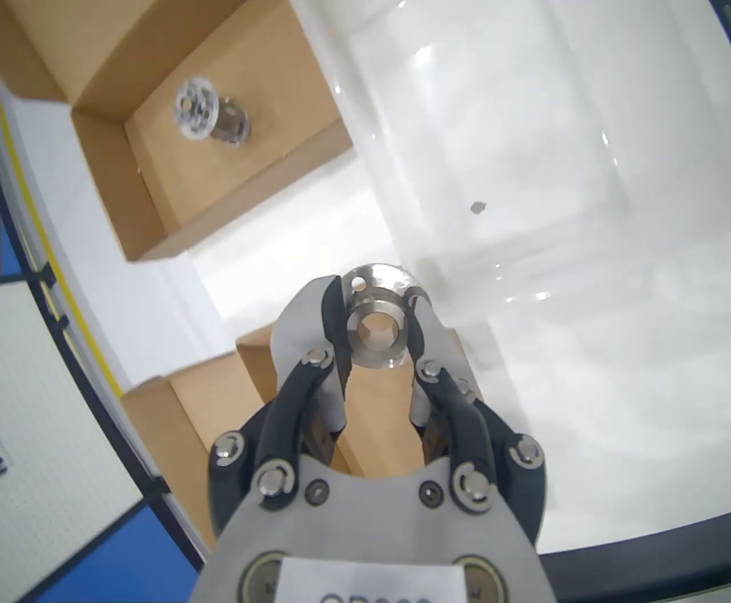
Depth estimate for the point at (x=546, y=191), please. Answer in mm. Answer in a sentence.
Relative to the camera, the point at (x=546, y=191) sits at a depth of 233 mm.
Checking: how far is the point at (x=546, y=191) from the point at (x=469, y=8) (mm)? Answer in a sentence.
The point at (x=469, y=8) lies at a distance from the point at (x=546, y=191) of about 172 mm.
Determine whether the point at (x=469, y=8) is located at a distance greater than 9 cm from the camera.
yep
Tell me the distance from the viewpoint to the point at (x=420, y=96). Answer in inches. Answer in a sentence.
Relative to the camera, the point at (x=420, y=96) sits at a depth of 9.5 in.
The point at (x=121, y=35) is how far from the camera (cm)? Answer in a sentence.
Along the camera's viewing axis, the point at (x=121, y=35) is 26.2 cm out.
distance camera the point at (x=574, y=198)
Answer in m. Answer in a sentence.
Measured from the camera, the point at (x=574, y=198) is 0.228 m away.
